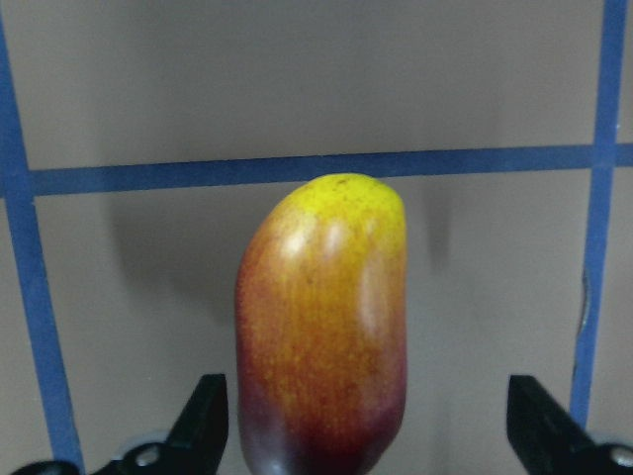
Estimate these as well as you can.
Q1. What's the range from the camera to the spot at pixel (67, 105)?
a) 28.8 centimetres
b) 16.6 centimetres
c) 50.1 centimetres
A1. b) 16.6 centimetres

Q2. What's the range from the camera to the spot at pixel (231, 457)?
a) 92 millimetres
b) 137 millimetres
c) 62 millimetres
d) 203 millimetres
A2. d) 203 millimetres

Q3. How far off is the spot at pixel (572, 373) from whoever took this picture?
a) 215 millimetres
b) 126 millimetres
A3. a) 215 millimetres

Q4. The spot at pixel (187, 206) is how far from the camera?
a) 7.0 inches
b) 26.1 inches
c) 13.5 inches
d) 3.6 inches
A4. a) 7.0 inches

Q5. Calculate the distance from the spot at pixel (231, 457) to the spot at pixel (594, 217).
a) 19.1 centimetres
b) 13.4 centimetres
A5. a) 19.1 centimetres

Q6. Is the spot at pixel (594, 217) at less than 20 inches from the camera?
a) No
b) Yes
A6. b) Yes

